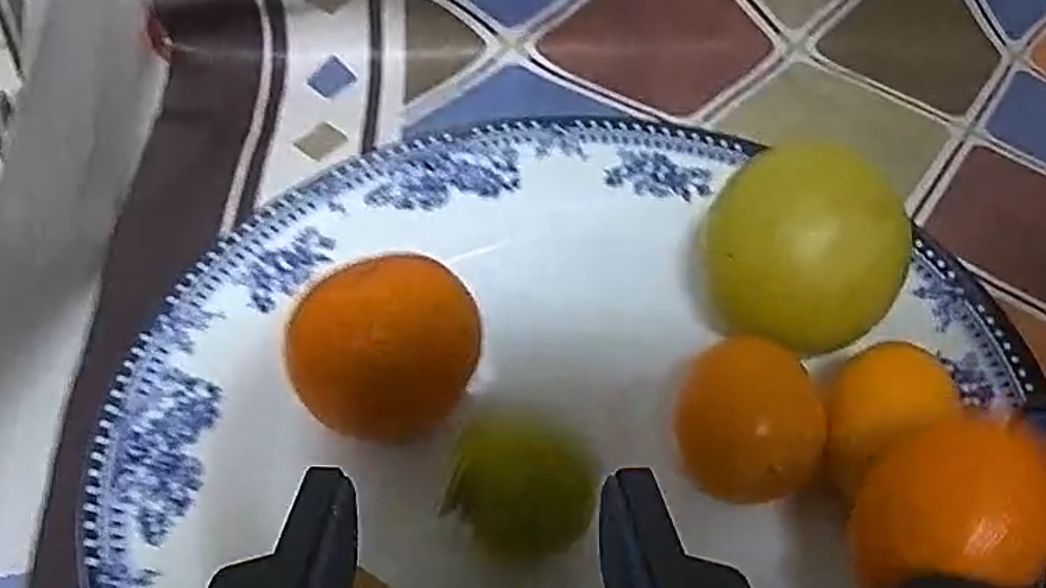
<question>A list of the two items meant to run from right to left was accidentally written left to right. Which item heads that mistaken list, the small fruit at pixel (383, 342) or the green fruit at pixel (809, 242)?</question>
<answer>the small fruit</answer>
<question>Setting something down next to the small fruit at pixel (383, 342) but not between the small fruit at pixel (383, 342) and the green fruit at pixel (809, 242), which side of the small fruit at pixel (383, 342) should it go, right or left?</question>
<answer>left</answer>
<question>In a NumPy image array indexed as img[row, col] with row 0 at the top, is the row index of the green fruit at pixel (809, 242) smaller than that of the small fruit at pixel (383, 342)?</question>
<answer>yes</answer>
